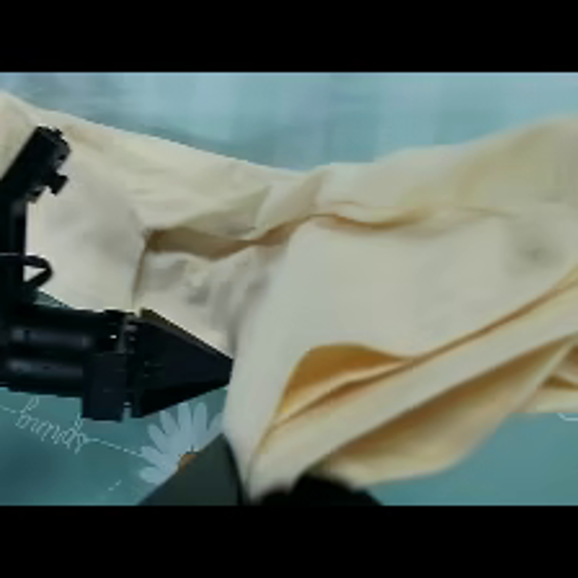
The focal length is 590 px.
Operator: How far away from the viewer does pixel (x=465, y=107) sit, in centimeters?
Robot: Approx. 37.0 centimeters.
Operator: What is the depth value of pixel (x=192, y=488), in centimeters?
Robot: Approx. 13.8 centimeters.
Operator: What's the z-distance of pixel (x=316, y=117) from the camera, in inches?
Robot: Approx. 16.5 inches.
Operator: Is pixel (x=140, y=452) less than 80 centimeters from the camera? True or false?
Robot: True.
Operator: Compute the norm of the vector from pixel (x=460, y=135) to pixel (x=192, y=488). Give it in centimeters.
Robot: Approx. 31.7 centimeters.
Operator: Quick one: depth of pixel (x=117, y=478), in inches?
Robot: Approx. 21.4 inches.
